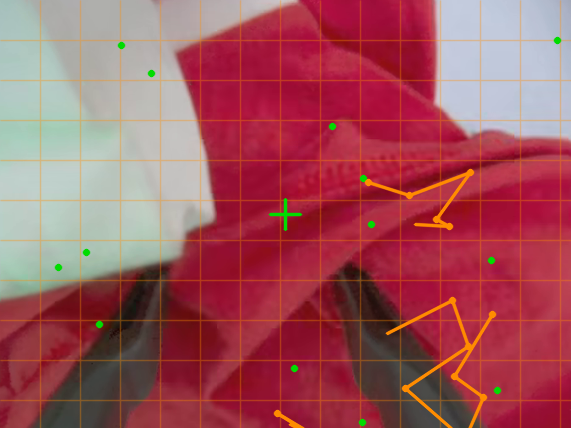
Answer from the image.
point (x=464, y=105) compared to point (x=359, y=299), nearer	point (x=359, y=299)
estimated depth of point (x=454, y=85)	6 in
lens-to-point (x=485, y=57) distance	6 in
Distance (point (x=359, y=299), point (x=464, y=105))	3 in
